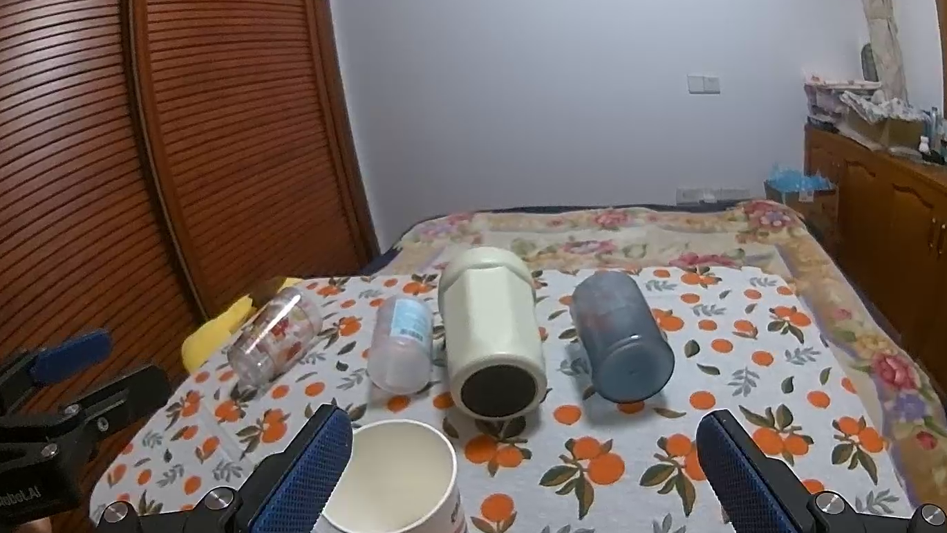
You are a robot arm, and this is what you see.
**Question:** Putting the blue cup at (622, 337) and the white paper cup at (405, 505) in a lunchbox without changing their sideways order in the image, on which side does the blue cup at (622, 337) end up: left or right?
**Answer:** right

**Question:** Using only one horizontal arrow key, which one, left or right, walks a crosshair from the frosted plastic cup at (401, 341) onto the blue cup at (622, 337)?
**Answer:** right

